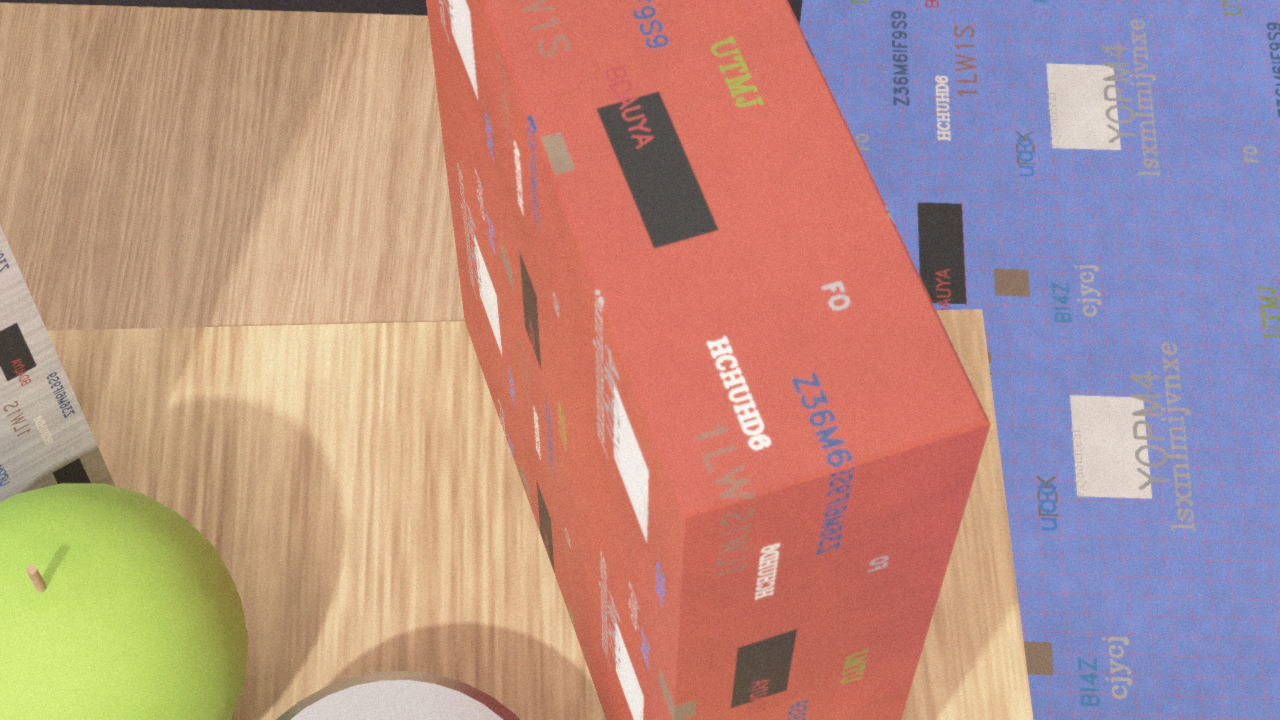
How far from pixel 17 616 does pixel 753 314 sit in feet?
0.70

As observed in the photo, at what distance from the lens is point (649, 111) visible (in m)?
0.42

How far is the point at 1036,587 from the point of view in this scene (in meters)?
1.33

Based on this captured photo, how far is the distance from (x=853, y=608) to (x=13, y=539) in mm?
210

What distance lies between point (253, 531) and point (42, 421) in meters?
0.07

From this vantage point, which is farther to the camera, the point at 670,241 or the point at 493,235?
the point at 493,235

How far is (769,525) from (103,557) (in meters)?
0.20

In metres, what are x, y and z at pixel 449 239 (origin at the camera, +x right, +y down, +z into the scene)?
(-0.057, -0.036, 0.666)

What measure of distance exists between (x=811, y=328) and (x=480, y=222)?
0.530 ft

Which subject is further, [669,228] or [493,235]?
[493,235]

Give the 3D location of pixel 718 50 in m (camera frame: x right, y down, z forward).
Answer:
(0.015, -0.060, 0.431)

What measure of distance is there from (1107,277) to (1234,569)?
21.4 centimetres

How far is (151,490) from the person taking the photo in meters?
0.62

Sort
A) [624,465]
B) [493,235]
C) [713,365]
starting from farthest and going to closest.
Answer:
[493,235]
[624,465]
[713,365]

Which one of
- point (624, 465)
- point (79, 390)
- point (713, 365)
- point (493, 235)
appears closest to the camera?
point (713, 365)

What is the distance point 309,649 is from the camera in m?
0.60

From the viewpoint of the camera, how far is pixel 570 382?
0.47 meters

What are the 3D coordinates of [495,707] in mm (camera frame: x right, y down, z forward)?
(-36, 87, 556)

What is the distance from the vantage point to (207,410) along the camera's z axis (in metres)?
0.64

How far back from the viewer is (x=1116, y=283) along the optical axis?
144.0cm

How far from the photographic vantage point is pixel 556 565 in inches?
23.56

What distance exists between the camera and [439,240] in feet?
2.18

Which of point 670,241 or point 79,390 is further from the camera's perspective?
point 79,390
